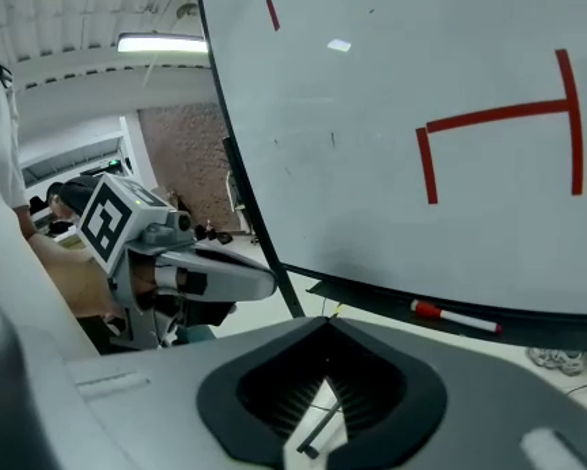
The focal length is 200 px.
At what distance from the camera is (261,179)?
16.11 inches

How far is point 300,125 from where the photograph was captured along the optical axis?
0.270 metres

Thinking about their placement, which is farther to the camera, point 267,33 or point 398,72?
point 267,33

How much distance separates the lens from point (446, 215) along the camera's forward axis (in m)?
0.178

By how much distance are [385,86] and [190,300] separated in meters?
0.299

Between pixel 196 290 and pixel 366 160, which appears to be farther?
pixel 366 160

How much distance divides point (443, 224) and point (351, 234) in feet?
0.441

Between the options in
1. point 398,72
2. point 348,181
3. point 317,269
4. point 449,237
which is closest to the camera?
point 398,72

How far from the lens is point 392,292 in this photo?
284mm

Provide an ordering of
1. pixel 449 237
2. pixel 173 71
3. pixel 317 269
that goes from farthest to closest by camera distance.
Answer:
pixel 173 71 > pixel 317 269 > pixel 449 237

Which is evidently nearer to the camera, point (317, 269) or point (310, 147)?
point (310, 147)

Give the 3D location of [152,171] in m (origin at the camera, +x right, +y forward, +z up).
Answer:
(-3.870, 5.013, 1.610)

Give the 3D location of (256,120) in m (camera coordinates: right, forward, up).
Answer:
(-0.073, 0.339, 0.205)

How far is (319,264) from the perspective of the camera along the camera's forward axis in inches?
15.39

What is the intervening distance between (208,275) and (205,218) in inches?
206.69

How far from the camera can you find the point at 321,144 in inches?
10.21

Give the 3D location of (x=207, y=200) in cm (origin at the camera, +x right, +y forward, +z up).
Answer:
(-198.1, 456.7, 75.9)

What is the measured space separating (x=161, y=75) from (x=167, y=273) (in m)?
3.411

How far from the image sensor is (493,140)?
0.113 m

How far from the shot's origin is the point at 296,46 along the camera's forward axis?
0.688 feet

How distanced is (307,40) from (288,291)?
0.556 m

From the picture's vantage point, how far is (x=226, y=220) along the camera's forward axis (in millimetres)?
4475

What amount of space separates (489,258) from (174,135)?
537.8cm
